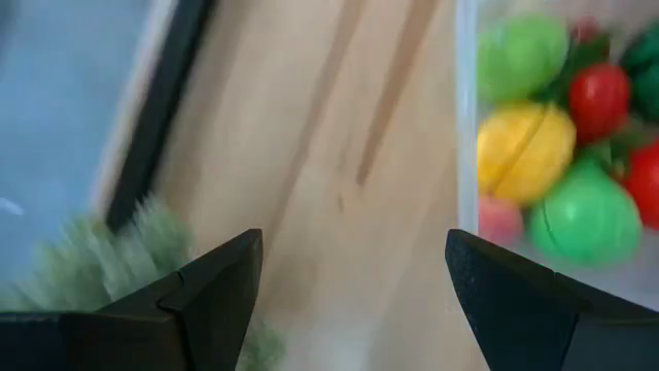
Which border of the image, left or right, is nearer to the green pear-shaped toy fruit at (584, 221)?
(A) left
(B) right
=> B
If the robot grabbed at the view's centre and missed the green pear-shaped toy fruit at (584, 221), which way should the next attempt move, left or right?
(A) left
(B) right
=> B
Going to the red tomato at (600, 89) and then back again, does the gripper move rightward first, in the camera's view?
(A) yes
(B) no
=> A
